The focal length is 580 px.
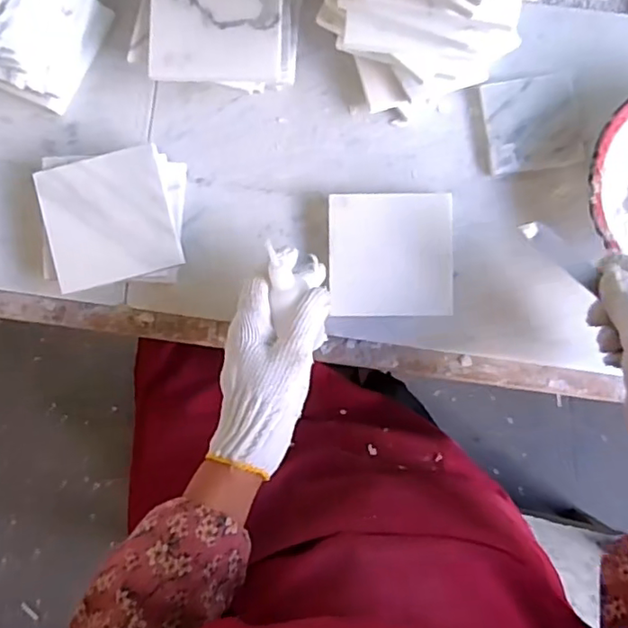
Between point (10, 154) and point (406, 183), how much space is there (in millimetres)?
348

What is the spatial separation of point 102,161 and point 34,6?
11.5 centimetres

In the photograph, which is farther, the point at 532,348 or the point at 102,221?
the point at 532,348

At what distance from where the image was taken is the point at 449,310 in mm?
480

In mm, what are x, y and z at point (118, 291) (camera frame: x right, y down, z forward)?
(-169, -20, 500)

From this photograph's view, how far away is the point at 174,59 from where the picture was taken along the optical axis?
444 mm

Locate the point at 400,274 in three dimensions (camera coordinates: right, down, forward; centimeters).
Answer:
(7.2, -3.3, 48.3)

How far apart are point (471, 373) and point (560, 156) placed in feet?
0.651

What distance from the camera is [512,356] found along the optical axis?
51.2 centimetres

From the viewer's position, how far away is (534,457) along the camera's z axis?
1301mm

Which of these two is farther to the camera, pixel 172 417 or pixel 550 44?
pixel 172 417

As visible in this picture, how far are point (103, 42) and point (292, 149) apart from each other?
0.190m

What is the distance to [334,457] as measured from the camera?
1.832ft

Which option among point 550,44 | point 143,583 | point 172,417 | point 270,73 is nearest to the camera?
point 143,583

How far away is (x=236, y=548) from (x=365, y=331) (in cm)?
21.3

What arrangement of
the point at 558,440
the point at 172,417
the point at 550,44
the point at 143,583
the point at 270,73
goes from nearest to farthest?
1. the point at 143,583
2. the point at 270,73
3. the point at 550,44
4. the point at 172,417
5. the point at 558,440

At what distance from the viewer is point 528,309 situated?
50.6 cm

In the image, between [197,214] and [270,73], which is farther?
[197,214]

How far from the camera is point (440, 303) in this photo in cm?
48.2

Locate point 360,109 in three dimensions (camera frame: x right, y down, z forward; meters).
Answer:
(0.040, -0.178, 0.504)

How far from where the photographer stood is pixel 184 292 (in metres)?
0.498

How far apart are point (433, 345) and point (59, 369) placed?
1.060 meters

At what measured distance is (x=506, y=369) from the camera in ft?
1.697
